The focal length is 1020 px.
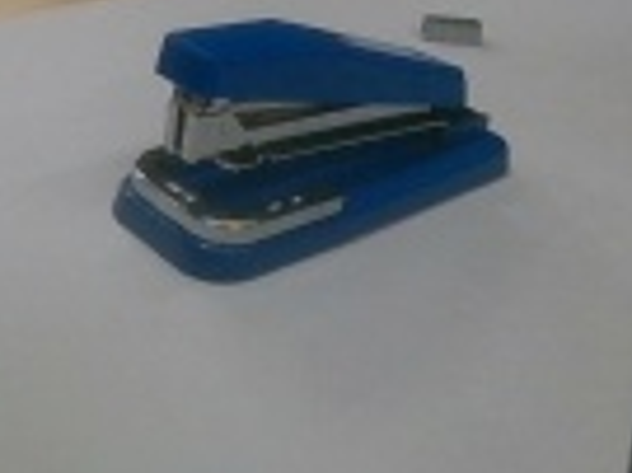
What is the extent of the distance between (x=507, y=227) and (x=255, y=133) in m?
0.088

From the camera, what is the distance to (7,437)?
22.2 cm

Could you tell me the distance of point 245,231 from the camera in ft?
0.949

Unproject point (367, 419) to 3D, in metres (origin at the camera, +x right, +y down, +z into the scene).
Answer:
(0.011, 0.043, 0.250)

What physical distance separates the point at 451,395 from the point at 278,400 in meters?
0.043

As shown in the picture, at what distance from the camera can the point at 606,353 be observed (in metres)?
0.291

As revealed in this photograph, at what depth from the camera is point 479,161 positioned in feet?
1.175

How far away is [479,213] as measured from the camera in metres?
0.345

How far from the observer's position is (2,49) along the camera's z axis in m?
0.411

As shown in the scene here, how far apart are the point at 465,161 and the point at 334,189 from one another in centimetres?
5.7

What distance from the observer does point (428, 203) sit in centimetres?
34.1

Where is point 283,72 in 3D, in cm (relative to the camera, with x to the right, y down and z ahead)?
(-1.0, -4.5, 29.0)

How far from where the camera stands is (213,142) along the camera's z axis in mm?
292

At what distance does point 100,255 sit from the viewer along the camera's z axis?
29.1 centimetres

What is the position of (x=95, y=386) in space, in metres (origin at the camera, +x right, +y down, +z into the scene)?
(-0.053, 0.037, 0.243)
